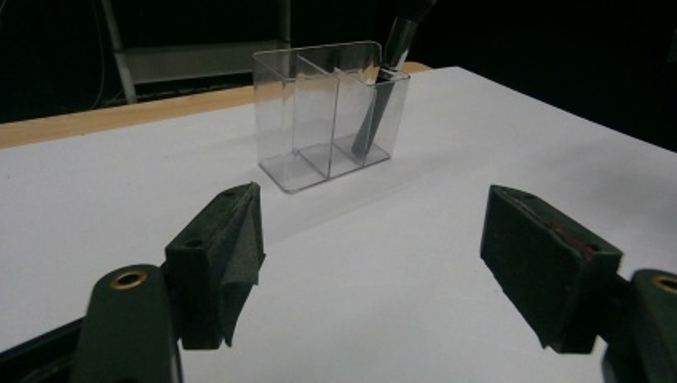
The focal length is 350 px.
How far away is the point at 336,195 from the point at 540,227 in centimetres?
23.2

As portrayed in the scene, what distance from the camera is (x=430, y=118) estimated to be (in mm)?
454

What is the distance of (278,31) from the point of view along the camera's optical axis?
169.4cm

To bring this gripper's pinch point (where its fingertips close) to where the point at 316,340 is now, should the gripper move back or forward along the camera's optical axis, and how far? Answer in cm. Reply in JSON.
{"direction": "forward", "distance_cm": 8.2}

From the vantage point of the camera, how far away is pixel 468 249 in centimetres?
26.9

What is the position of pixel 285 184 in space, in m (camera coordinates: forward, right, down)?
(0.293, -0.045, -0.006)

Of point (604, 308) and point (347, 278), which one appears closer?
point (604, 308)

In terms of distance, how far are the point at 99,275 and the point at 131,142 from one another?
167 millimetres

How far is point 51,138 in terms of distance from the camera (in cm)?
35.7

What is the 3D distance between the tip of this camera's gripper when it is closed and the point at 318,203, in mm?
181

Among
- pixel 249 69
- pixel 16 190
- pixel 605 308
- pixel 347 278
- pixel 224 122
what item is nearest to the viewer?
pixel 605 308

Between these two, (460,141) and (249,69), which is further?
(249,69)

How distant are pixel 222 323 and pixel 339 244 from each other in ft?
0.614

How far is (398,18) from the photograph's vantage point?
0.960 feet

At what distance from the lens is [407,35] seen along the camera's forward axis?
0.298 metres

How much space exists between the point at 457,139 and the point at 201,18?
57.13 inches

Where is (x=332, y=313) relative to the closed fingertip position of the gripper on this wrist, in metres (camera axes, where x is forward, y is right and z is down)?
(0.097, -0.013, 0.067)

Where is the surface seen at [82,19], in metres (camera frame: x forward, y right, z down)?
(1.236, -0.923, -0.619)

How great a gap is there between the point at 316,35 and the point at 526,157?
5.462 feet

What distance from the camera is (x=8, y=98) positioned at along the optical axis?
1190 mm

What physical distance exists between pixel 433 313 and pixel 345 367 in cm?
6.8

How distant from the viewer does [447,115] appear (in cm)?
46.6

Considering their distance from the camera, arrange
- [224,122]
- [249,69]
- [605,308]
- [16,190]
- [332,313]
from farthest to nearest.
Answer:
[249,69] > [224,122] > [16,190] > [332,313] > [605,308]

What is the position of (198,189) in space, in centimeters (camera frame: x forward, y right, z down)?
(29.1, -11.8, -0.2)

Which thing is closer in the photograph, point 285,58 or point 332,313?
point 332,313

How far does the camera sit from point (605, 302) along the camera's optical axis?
0.068m

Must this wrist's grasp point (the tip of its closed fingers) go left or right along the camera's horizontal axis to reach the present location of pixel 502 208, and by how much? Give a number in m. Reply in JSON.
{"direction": "right", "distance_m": 0.033}
